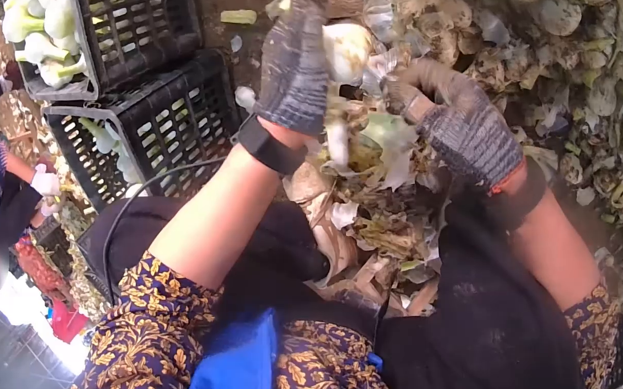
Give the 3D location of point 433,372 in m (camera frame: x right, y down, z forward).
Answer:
(0.088, 0.122, 0.182)

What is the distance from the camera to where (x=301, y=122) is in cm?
22.5

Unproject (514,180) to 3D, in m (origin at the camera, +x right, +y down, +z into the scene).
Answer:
(0.153, -0.007, 0.201)

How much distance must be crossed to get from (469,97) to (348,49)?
0.10 metres

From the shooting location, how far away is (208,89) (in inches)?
17.79

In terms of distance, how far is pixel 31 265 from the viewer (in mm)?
1709

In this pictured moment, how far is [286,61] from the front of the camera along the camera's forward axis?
0.20m

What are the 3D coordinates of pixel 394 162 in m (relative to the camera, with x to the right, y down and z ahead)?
(0.094, -0.035, 0.350)

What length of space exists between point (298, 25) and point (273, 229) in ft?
1.09

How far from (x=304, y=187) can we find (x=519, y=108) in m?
0.36

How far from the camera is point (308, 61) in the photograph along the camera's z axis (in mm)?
198

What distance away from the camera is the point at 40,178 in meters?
0.84

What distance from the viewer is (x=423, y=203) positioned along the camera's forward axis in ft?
1.46

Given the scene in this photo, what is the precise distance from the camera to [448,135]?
0.21 metres

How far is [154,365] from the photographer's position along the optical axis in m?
0.17
